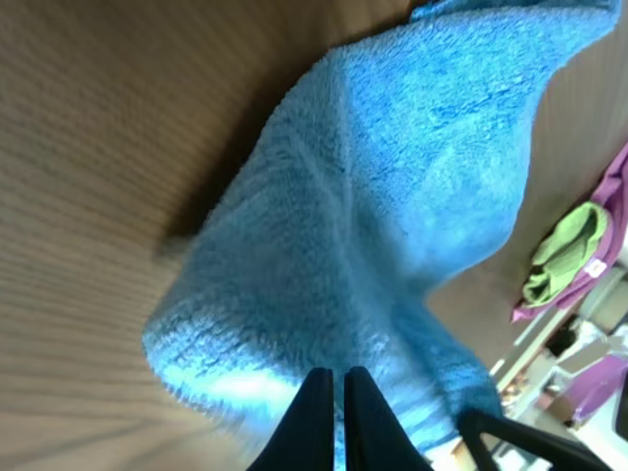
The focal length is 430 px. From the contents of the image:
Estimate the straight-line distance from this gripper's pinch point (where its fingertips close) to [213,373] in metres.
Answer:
0.05

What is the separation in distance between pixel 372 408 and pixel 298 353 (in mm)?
72

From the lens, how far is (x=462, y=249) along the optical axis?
10.66 inches

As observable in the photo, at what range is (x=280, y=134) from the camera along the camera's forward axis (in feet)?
0.50

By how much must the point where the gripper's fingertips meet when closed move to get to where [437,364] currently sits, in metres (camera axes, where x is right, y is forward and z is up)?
(0.064, 0.133, -0.036)

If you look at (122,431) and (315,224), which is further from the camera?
(122,431)

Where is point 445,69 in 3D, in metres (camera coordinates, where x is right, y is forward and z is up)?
(0.056, 0.178, 0.071)

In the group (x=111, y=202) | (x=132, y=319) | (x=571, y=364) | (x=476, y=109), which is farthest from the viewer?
(x=571, y=364)

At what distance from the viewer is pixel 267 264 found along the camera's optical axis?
14.3cm

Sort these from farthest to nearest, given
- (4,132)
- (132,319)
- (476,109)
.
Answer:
(476,109) → (132,319) → (4,132)

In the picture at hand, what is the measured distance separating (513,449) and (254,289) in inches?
7.87

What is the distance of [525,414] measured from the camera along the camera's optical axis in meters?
1.43

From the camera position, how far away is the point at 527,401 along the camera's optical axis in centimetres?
124.0

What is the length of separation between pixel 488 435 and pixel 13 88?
10.73 inches

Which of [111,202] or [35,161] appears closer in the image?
[35,161]

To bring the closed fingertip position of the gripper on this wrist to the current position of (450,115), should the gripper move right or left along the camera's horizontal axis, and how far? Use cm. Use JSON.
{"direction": "right", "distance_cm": 6.1}

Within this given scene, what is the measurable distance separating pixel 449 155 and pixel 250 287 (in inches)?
5.09

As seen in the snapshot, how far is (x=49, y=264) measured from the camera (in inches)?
5.46

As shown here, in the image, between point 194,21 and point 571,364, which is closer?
point 194,21

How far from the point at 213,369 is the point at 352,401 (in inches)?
2.79

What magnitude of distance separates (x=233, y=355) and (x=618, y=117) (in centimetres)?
50.2

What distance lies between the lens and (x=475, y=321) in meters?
0.55

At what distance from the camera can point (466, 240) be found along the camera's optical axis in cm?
26.6

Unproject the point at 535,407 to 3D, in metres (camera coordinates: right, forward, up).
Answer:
(0.803, 1.490, -0.623)

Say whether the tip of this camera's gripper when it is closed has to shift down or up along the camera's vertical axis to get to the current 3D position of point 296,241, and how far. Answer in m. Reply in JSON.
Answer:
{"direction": "up", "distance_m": 0.032}

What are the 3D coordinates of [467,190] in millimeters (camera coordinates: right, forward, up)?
(87, 236, 25)

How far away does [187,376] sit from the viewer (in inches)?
5.25
